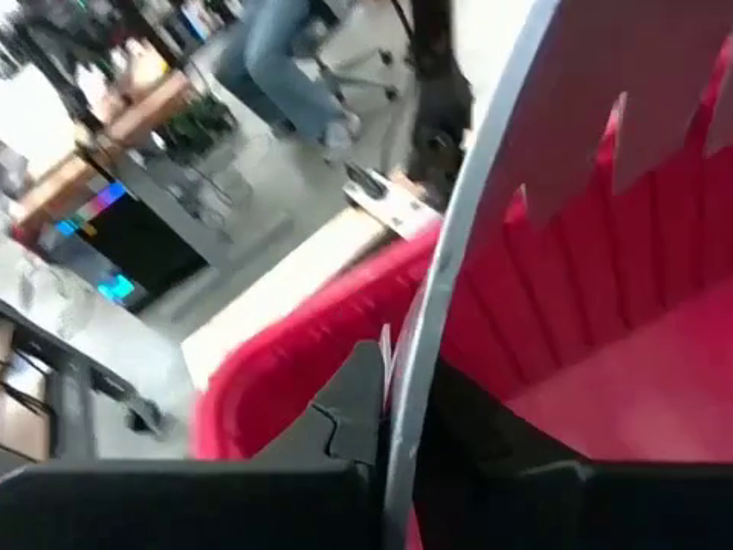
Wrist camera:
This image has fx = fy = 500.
[request] Of the spot at pixel [381, 188] and the spot at pixel [174, 237], which is a longer way from the camera?
A) the spot at pixel [381, 188]
B) the spot at pixel [174, 237]
[reply] B) the spot at pixel [174, 237]
[request] Is the camera more than 3 m away from the spot at pixel [342, 145]?
A) No
B) Yes
[reply] A) No
[request] How far off is the spot at pixel [216, 232] from the spot at pixel [342, 145]?
A) 1.30 m
B) 0.69 m
[reply] B) 0.69 m
[request] How far does the spot at pixel [216, 232] lie from the point of view of this shot?
A) 2.19 m
B) 3.82 m
[reply] A) 2.19 m
[request] Could you tell me how far apart the spot at pixel [381, 188] and the spot at pixel [174, 237] really are?
A) 3.36 m
B) 0.87 m
C) 1.71 m
[reply] C) 1.71 m
[request] What distance is there between the spot at pixel [31, 346] and the spot at pixel [385, 379]?
A) 1.59 m
B) 0.89 m
[reply] A) 1.59 m
[request] Do you think the spot at pixel [385, 379] or the spot at pixel [31, 346] is closer to the camera?
A) the spot at pixel [31, 346]
B) the spot at pixel [385, 379]
[reply] B) the spot at pixel [385, 379]
